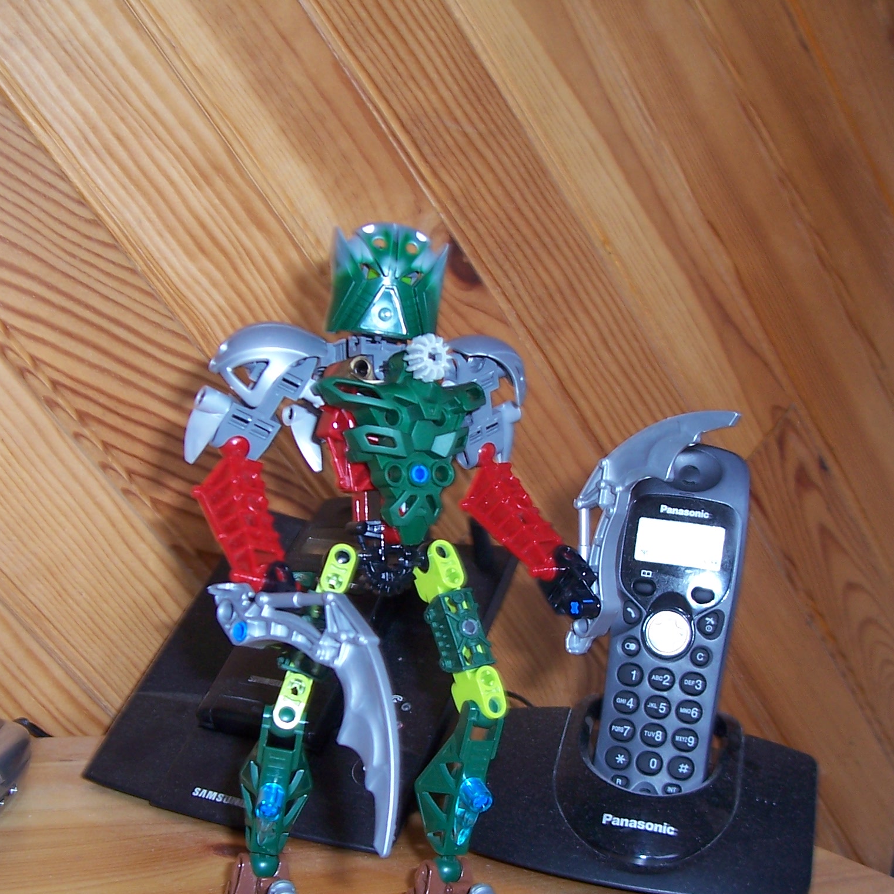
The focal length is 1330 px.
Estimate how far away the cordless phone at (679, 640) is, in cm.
52.0
